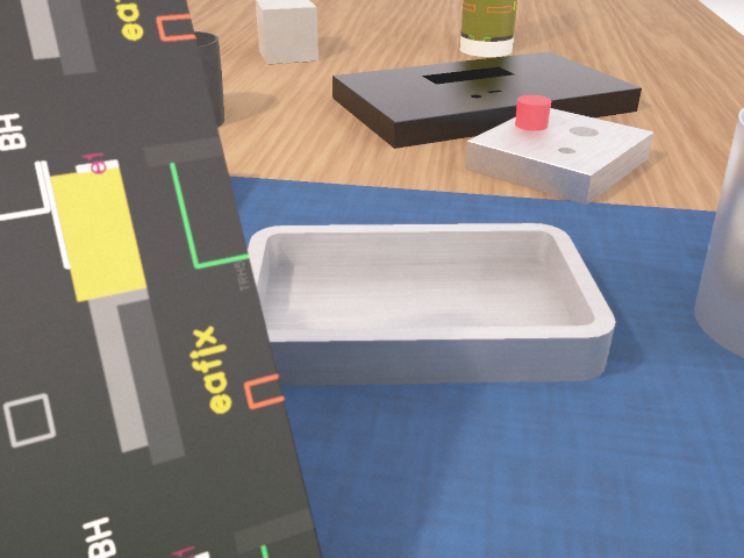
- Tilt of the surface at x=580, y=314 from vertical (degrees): 0
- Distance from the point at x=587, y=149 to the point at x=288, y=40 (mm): 354
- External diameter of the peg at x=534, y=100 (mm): 22
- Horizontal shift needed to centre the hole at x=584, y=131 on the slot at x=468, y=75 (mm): 151
